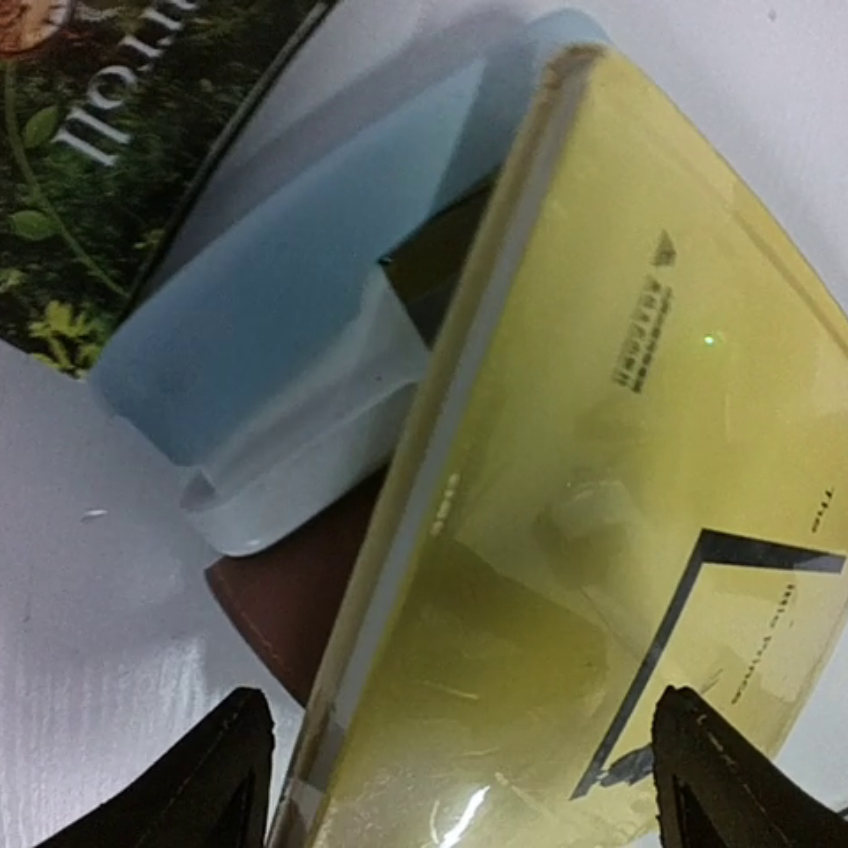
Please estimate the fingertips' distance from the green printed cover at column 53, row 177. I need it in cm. Approximately 10.9 centimetres.
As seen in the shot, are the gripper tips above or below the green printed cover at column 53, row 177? Below.
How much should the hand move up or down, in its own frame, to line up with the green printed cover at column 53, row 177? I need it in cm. Up: 8.9 centimetres.
